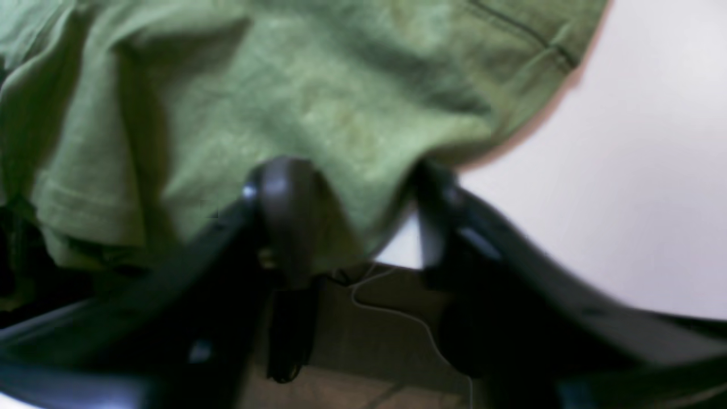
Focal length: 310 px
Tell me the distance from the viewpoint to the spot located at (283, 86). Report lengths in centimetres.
12.4 cm
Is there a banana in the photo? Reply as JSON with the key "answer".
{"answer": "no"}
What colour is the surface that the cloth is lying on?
White
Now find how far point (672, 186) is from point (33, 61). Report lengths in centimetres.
23.4 cm
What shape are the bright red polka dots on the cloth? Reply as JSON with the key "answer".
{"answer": "The cloth has no red polka dots; it is plain green."}
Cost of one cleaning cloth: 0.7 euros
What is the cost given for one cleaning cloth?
0.7 euros
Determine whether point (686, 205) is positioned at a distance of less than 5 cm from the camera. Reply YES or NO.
NO
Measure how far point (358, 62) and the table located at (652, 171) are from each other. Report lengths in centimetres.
11.7 cm
